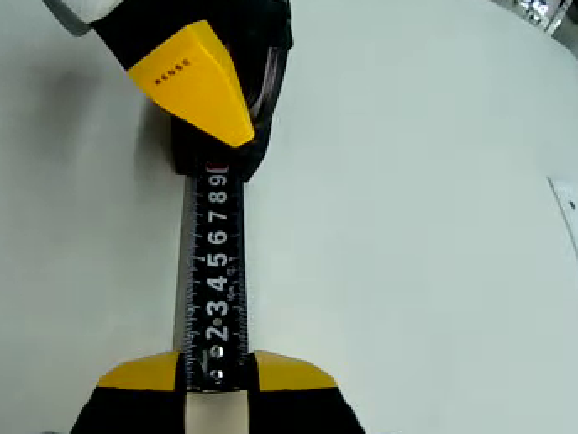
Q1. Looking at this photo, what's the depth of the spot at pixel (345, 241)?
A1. 17 centimetres

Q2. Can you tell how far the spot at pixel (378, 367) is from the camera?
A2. 15 centimetres

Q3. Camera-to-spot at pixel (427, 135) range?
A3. 23 centimetres

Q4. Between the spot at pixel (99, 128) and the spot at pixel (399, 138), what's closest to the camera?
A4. the spot at pixel (99, 128)

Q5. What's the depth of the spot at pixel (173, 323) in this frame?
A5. 13 centimetres

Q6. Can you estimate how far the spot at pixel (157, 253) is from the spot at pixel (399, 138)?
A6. 16 centimetres

